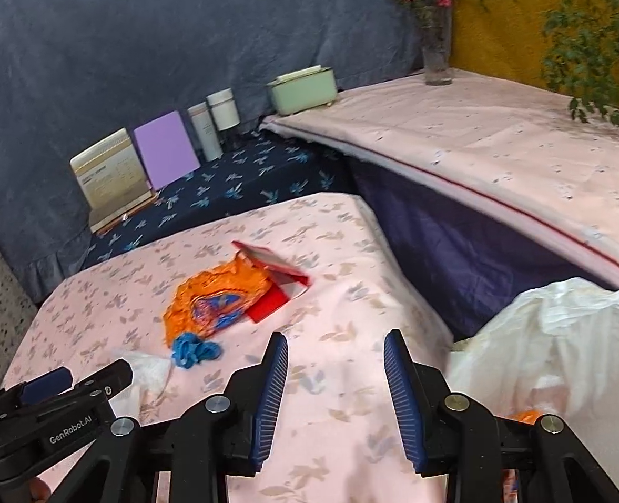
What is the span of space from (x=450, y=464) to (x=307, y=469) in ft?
0.556

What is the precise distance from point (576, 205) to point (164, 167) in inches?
39.91

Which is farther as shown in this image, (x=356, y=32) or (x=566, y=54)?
(x=356, y=32)

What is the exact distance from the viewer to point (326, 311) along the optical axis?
1.011ft

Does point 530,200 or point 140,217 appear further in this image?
point 140,217

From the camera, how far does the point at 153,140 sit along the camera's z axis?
0.914m

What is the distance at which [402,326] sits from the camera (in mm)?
278

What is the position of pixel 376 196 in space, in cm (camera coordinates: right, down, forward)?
(17.7, -14.6, 84.4)

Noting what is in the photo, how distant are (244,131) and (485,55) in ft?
2.893

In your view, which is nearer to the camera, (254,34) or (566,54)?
(566,54)

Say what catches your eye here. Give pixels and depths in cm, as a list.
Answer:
- pink shelf (543, 160): 37.7 cm
- green box (304, 89): 86.4 cm
- vase (438, 49): 87.8 cm

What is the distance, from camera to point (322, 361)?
10.46 inches

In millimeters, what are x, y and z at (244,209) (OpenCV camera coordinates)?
(-156, -101, 765)

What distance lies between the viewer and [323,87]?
874mm

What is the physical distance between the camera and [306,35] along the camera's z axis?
0.916 metres

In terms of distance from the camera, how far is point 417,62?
3.540 feet

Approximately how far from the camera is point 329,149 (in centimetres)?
81.2

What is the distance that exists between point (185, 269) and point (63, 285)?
38.8cm
